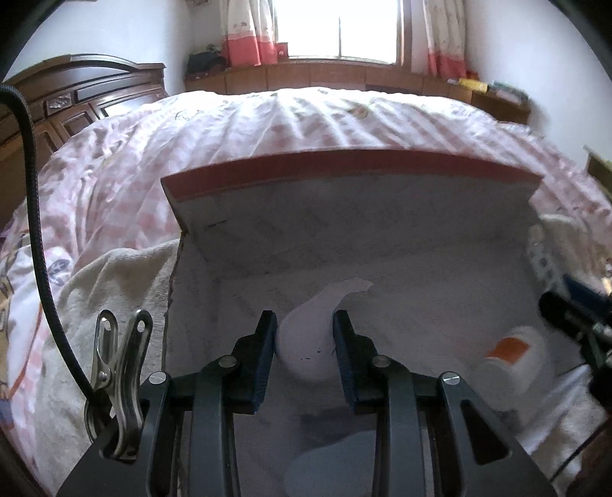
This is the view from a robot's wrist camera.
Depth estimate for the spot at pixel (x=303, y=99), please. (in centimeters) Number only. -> 39.0
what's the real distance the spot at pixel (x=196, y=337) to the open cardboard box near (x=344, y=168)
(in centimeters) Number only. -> 11.9
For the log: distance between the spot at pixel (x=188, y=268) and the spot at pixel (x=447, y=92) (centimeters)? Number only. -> 274.1
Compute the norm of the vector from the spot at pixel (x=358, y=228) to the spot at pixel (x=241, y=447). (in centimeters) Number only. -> 15.4
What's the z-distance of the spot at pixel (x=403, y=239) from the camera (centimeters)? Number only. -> 16.5
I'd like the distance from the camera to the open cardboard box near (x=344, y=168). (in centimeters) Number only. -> 11.4
